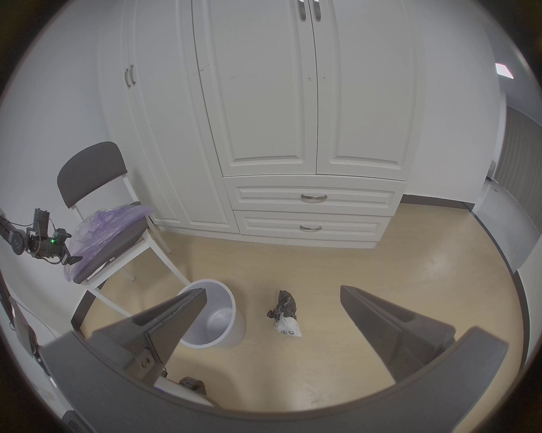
the surface at (295, 168) distance from lens = 54 cm
direct distance the surface at (390, 263)–the surface at (280, 97) = 95 cm
farther one between the surface at (326, 136) and the surface at (390, 263) = the surface at (390, 263)
range to the surface at (325, 153) = 49 cm
the surface at (323, 100) depth estimate = 37 cm
the surface at (298, 224) camera depth = 72 cm
